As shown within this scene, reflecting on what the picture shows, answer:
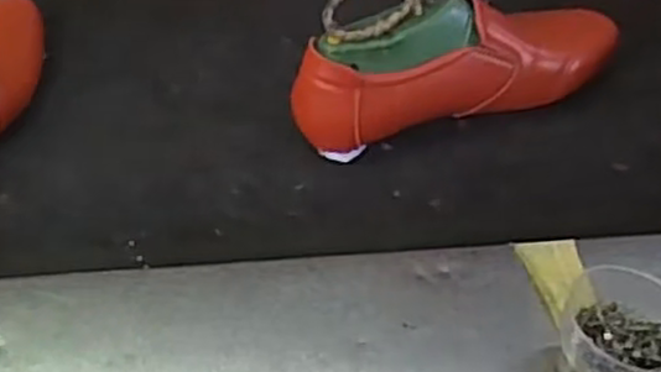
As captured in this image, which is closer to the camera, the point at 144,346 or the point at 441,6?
the point at 144,346

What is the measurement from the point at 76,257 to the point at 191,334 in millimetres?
117

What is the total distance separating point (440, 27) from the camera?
2.072 feet

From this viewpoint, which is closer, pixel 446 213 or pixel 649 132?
pixel 446 213

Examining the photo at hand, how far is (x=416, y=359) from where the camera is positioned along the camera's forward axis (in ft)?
1.615

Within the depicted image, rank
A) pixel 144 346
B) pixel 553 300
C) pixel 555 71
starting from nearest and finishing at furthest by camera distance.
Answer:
pixel 144 346 < pixel 553 300 < pixel 555 71

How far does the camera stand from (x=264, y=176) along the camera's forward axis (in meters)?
0.636

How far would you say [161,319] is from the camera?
489 mm

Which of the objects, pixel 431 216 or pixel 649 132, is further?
pixel 649 132

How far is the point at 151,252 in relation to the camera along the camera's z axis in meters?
0.573

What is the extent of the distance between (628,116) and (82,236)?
41.1cm

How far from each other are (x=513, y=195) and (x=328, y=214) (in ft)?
0.424

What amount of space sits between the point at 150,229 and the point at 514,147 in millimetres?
271

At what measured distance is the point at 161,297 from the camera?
0.500 m

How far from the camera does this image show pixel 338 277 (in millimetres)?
524

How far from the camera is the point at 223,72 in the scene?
70.3 centimetres

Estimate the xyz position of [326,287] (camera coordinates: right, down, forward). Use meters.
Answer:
(-0.004, 0.058, 0.518)

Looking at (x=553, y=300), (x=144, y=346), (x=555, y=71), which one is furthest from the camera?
(x=555, y=71)

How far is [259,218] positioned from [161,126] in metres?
0.115

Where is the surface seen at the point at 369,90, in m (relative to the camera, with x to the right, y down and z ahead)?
(0.026, -0.066, 0.627)

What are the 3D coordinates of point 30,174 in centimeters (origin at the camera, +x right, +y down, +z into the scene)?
(-20.9, -0.7, 60.5)

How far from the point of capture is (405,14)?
24.82 inches

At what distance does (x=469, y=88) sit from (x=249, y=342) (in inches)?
11.00
